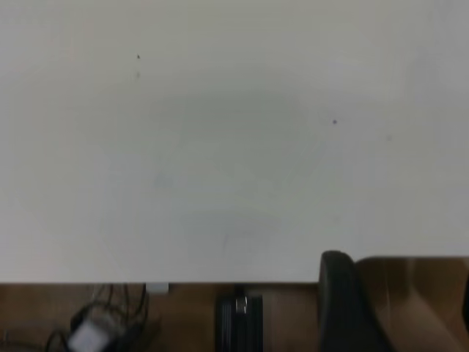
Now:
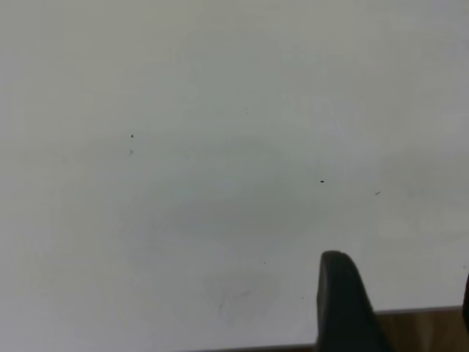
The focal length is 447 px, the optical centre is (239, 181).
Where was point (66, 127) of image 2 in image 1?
[69, 44]
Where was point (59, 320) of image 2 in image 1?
[70, 245]
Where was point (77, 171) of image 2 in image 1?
[82, 94]
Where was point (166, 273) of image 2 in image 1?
[173, 207]
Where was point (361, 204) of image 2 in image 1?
[371, 149]
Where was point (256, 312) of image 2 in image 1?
[258, 249]
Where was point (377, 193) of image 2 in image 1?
[389, 138]
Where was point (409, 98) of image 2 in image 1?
[437, 33]
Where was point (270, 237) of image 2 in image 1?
[277, 177]
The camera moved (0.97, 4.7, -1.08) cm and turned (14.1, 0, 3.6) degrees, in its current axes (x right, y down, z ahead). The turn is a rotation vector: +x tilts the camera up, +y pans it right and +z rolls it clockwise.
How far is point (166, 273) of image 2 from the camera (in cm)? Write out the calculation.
Same point in image 1: (173, 207)
Lens distortion: small
With the camera's turn undone = (173, 207) rotated by (-14.1, 0, -3.6) degrees = (175, 326)
Disparity in y = 326 - 273 = 53 px
Pixels from centre = 326 - 181 = 145 px
Depth = (focal length × move down - pixels from centre × move ahead) / disparity = (447 × 4.7 - 145 × (-1.08)) / 53 = (2100.9 - (-156.6)) / 53 = 2257.5 / 53 = 42.6 cm
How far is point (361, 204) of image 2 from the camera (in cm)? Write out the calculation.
Same point in image 1: (371, 149)
Lens distortion: small
With the camera's turn undone = (371, 149) rotated by (-14.1, 0, -3.6) degrees = (374, 251)
Disparity in y = 251 - 204 = 47 px
Pixels from centre = 251 - 181 = 70 px
Depth = (focal length × move down - pixels from centre × move ahead) / disparity = (447 × 4.7 - 70 × (-1.08)) / 47 = (2100.9 - (-75.6)) / 47 = 2176.5 / 47 = 46.3 cm
